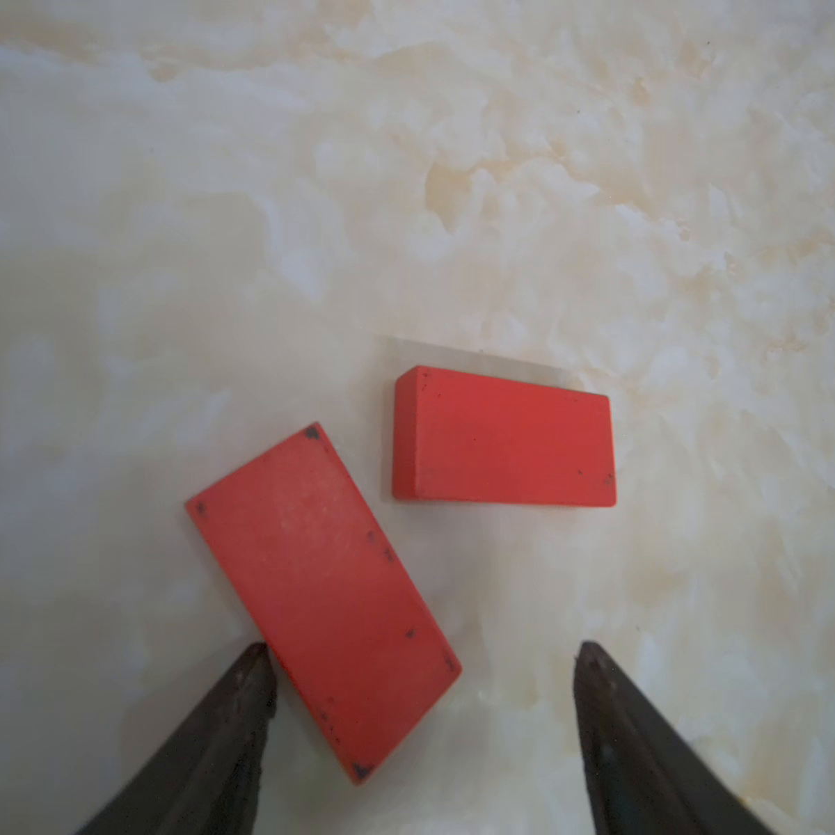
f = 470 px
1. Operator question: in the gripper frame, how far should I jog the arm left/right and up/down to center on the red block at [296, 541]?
0.026 metres left / 0.025 metres up
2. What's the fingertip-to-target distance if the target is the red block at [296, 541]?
0.037 metres
